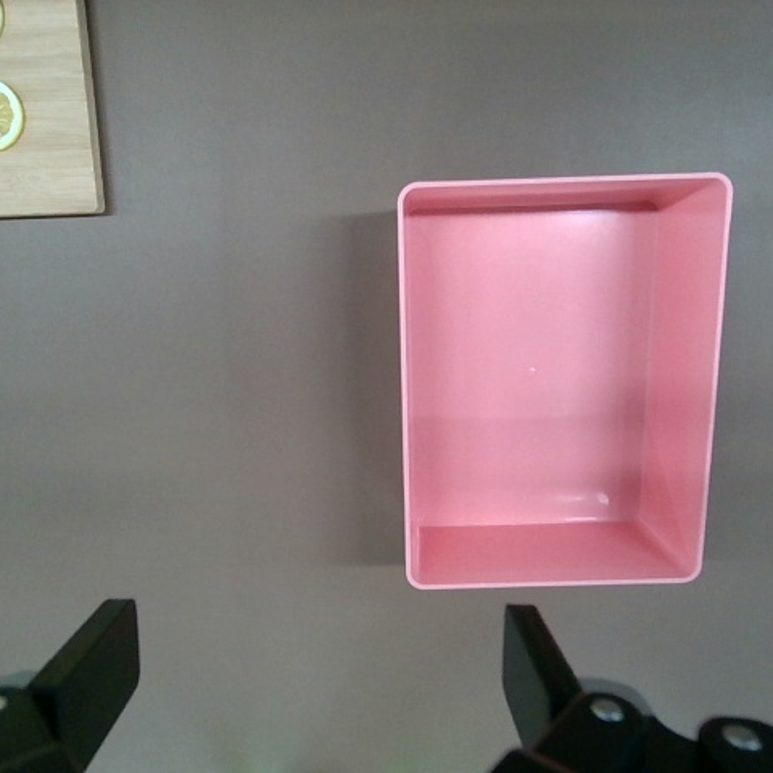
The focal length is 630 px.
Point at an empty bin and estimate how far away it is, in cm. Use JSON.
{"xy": [710, 371], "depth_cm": 47.2}
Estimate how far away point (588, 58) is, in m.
0.518
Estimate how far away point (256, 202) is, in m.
0.547
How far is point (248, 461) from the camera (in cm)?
59.5
